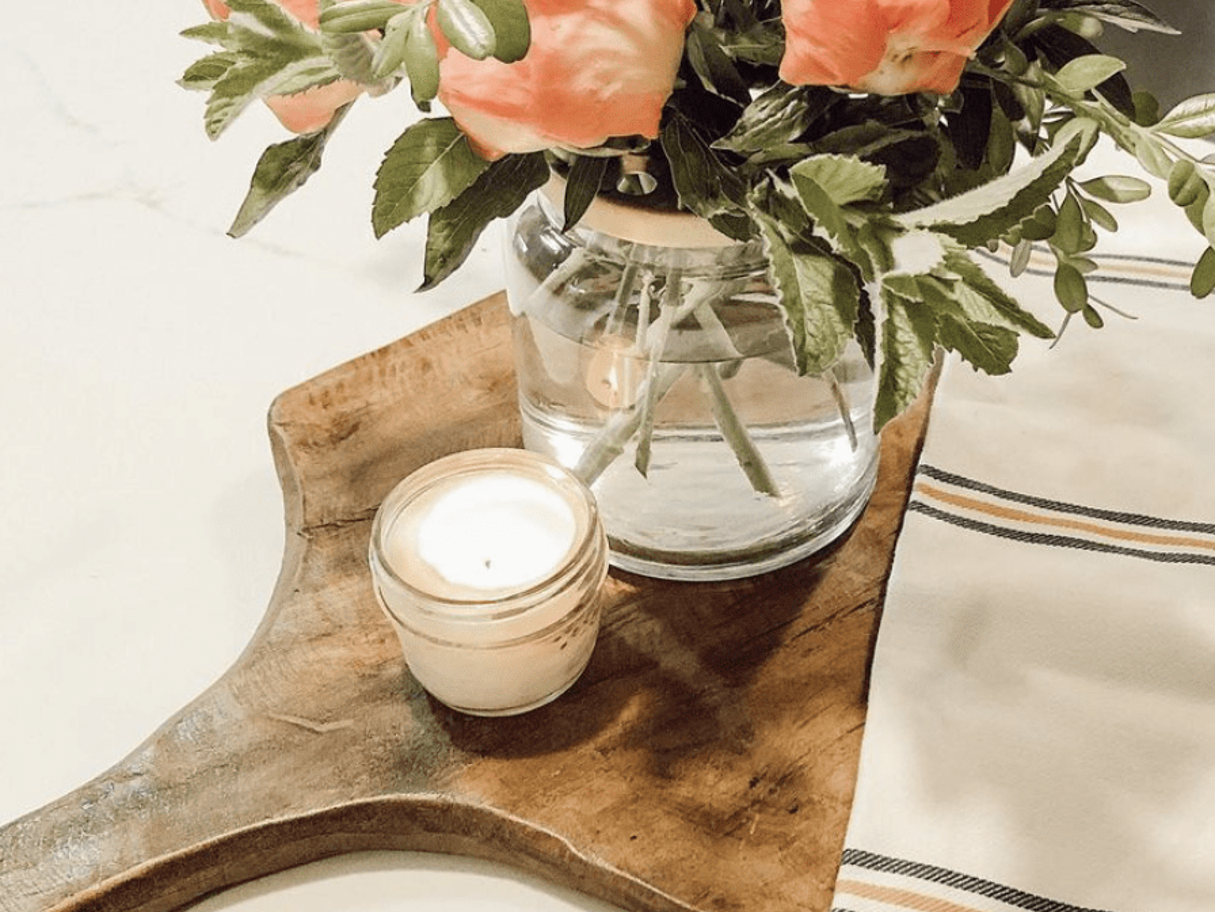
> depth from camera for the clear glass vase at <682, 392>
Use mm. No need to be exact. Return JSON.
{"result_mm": 960}
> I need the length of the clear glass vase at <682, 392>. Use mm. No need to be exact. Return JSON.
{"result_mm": 183}
